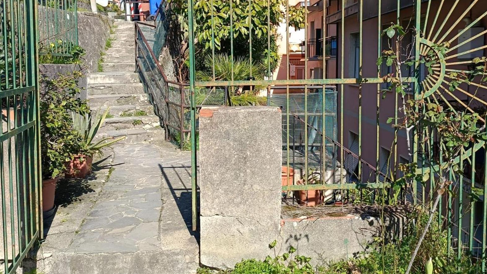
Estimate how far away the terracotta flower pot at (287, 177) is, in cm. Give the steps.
Edges: (287, 166), (287, 185)
True span ≈ 23.1 cm
Span in the image = 185 - 166 = 19 px
Focal length ≈ 410 px
Distance = focal length × true span / span in the image = 410 × 23.1 / 19 = 498.5 cm
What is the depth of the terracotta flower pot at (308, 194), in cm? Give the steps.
Edges: (294, 193), (322, 193)
True span ≈ 27.4 cm
Span in the image = 322 - 294 = 28 px
Distance = focal length × true span / span in the image = 410 × 27.4 / 28 = 401.2 cm
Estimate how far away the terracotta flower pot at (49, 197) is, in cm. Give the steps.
Edges: (50, 178), (46, 212)
True span ≈ 34.5 cm
Span in the image = √((50 - 46)² + (212 - 178)²) = 34 px
Distance = focal length × true span / span in the image = 410 × 34.5 / 34 = 416.0 cm
